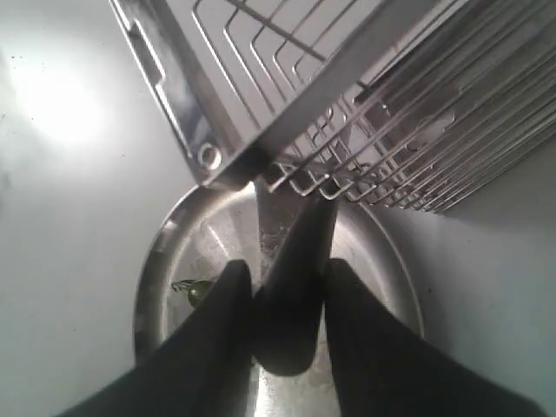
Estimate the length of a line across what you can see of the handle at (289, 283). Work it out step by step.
Actual size ≈ 1.4 cm
Opposite edges: (266, 280), (320, 288)
Size in the image = √((320 - 266)² + (288 - 280)²) = 55 px
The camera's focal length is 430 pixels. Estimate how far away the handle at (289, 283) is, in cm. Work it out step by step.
Depth = focal length · actual size / size in the image = 430 · 1.4 / 55 = 10.9 cm
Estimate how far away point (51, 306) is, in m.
0.48
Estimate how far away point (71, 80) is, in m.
0.55
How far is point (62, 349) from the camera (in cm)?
45.7
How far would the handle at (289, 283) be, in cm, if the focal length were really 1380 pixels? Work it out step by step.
Depth = focal length · actual size / size in the image = 1380 · 1.4 / 55 = 35.1 cm
